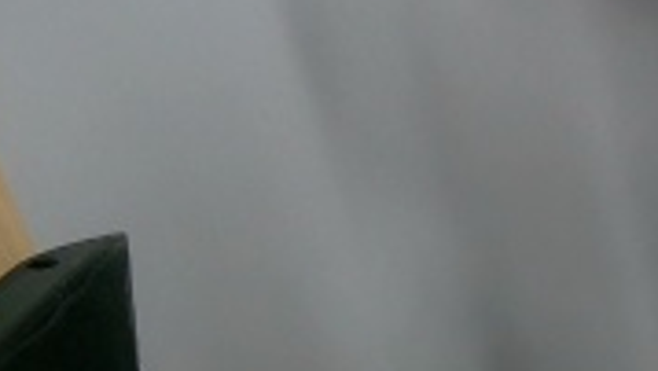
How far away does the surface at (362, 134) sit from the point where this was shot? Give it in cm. Roughly 17.4 cm from the viewpoint.
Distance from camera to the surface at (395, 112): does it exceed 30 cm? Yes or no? No.
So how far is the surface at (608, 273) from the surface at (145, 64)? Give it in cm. Around 11.2 cm.
